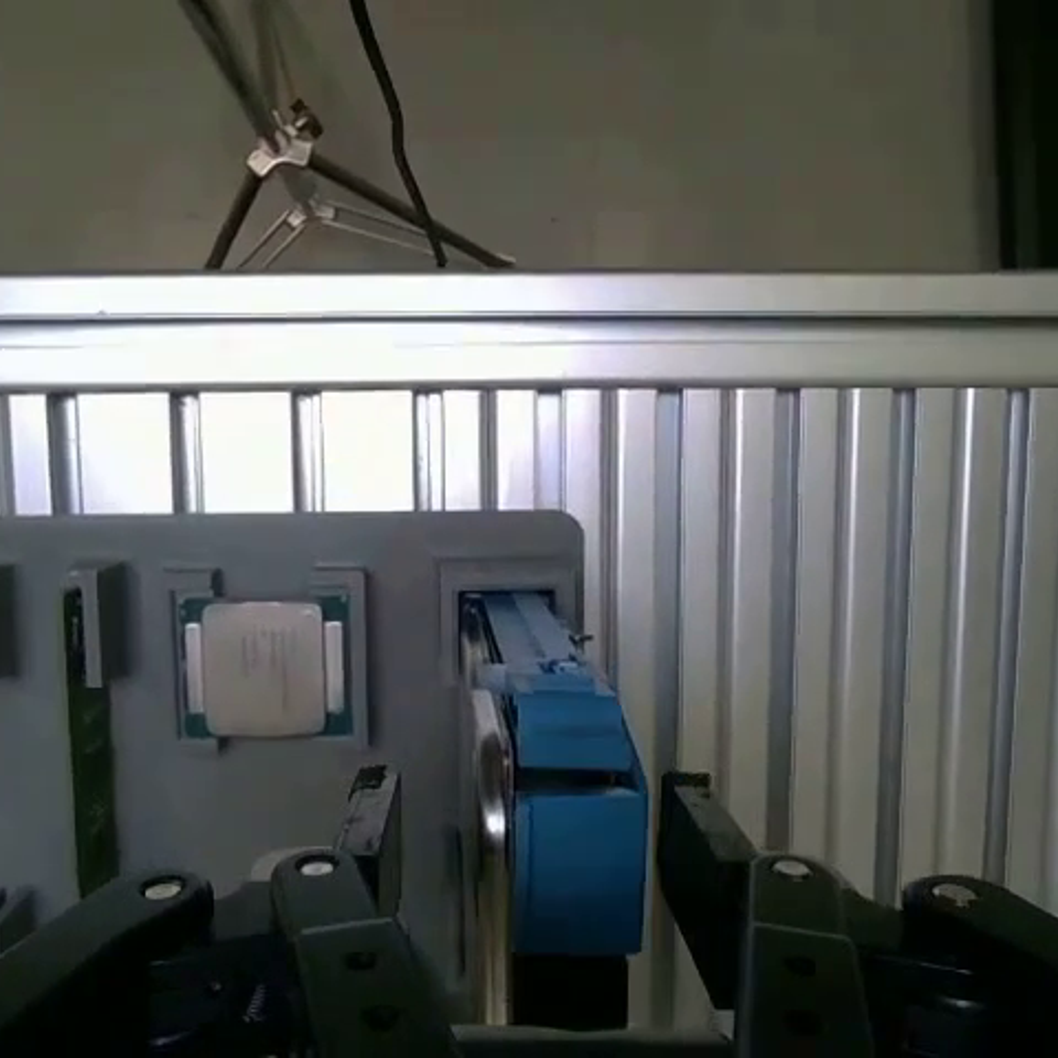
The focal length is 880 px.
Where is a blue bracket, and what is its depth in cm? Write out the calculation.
Position in the image: (583, 799)
Edges: (515, 779), (638, 763)
Span in pixels = √((638 − 515)² + (779 − 763)²) = 124 px
True span ≈ 2.0 cm
Depth = focal length × true span / span in pixels = 880 × 2.0 / 124 = 14.2 cm
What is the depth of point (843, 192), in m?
1.10
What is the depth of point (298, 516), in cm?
27.9
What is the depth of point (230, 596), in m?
0.28
